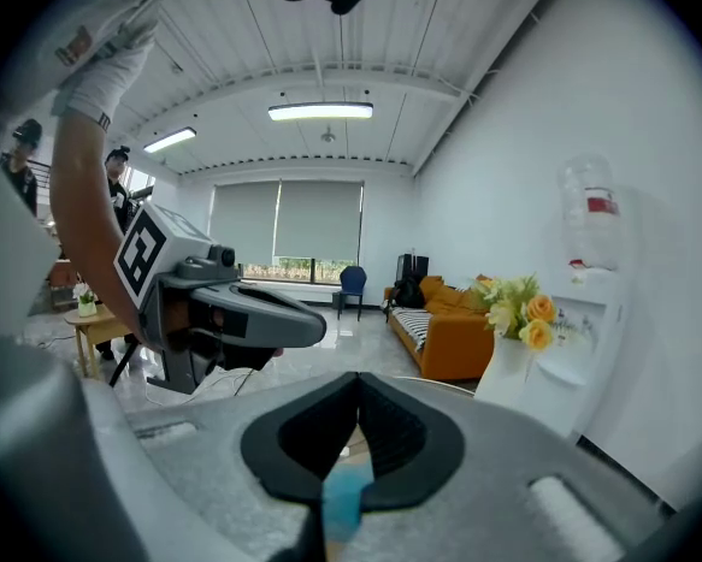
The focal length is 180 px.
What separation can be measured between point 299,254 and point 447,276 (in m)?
2.736

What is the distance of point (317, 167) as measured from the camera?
3.245 m

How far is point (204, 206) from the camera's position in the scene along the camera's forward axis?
332.6 centimetres

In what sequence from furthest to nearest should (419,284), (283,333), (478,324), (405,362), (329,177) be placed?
(329,177) > (419,284) > (405,362) > (478,324) > (283,333)

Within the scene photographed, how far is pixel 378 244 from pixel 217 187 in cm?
389.5

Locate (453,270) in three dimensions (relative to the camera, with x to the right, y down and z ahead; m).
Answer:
(1.215, -0.130, 1.971)

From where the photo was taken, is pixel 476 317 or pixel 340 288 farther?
pixel 340 288

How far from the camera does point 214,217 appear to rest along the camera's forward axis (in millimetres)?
3458

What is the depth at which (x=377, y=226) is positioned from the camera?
3.409 m

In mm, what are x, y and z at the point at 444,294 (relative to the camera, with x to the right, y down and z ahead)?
(1010, 143, 1808)

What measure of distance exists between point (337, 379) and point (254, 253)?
13.267 feet

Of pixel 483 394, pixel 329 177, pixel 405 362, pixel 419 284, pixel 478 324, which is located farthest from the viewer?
pixel 329 177

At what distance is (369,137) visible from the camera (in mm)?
2542

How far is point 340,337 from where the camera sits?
2126mm

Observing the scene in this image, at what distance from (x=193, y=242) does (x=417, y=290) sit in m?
2.066

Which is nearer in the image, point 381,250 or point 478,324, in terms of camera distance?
point 478,324

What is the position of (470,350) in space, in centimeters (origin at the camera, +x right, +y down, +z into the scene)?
(73.2, 43.4, 95.1)

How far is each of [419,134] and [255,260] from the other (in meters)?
3.807

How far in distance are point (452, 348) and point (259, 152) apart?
417.2 cm

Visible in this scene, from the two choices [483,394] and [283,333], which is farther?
[483,394]

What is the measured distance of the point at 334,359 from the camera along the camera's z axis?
5.248ft

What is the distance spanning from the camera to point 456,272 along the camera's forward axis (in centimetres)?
189.9

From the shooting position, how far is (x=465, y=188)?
1.712 metres
